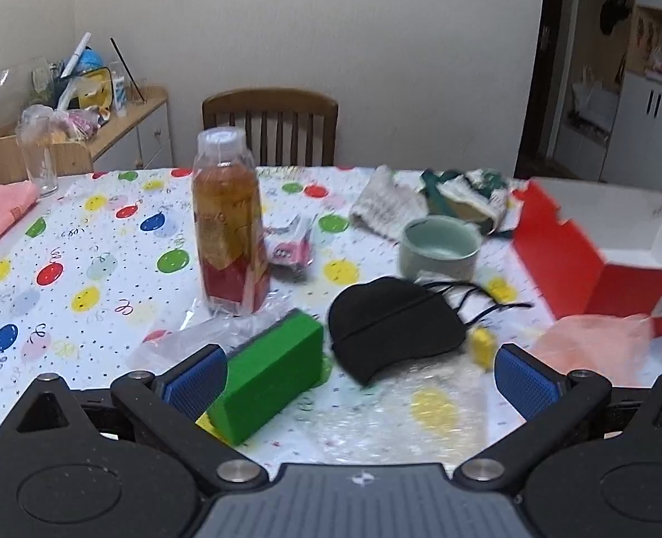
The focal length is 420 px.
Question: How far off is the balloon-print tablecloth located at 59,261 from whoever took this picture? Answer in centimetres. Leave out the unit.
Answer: 49.5

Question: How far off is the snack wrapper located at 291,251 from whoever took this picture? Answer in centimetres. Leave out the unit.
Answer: 46.2

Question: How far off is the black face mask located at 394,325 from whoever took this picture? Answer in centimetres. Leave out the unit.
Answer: 37.5

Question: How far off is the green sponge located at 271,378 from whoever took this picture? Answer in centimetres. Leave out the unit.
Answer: 29.8

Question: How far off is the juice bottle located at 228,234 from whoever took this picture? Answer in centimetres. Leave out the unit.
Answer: 37.2

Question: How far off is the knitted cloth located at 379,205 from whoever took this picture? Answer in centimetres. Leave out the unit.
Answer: 57.7

